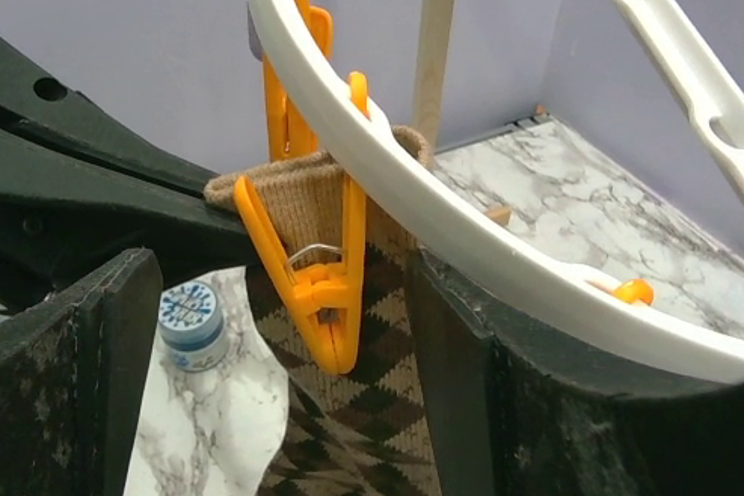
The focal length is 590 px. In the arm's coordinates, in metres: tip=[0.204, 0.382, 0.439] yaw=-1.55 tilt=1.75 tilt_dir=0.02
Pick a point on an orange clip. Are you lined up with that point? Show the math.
Orange clip: at (319, 294)
Where the gripper would land, going straight down: (286, 343)
Offset right in the picture ~ 0.010 m
Offset up in the picture ~ -0.006 m (measured parallel to the ground, though from here the point appears above the landing spot)
Picture right, in the arm's axes = (cos(yaw), sin(yaw)) = (cos(-1.55), sin(-1.55)) = (0.021, -1.000)
Picture up, in the arm's axes = (-sin(yaw), cos(yaw)) = (1.000, 0.021)
Move = offset right * picture right + offset up * picture up = 0.010 * (0.021, -1.000) + (-0.006) * (1.000, 0.021) = (-0.006, -0.010) m
Goal = tip + move = (0.204, 0.382) + (-0.006, -0.010) = (0.198, 0.372) m
Length of the move = sqrt((-0.006)**2 + (-0.010)**2) = 0.012 m
Lined up (within 0.02 m)? 0.012 < 0.02, so yes
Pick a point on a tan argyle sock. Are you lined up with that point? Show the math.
Tan argyle sock: at (335, 431)
Where the gripper would land, going straight down: (286, 343)
Offset right in the picture ~ 0.014 m
Offset up in the picture ~ -0.005 m
Picture right, in the arm's axes = (cos(yaw), sin(yaw)) = (cos(-1.55), sin(-1.55)) = (0.021, -1.000)
Picture up, in the arm's axes = (-sin(yaw), cos(yaw)) = (1.000, 0.021)
Move = offset right * picture right + offset up * picture up = 0.014 * (0.021, -1.000) + (-0.005) * (1.000, 0.021) = (-0.005, -0.014) m
Goal = tip + move = (0.204, 0.382) + (-0.005, -0.014) = (0.199, 0.368) m
Length of the move = sqrt((-0.005)**2 + (-0.014)**2) = 0.015 m
Lined up (within 0.02 m)? 0.015 < 0.02, so yes
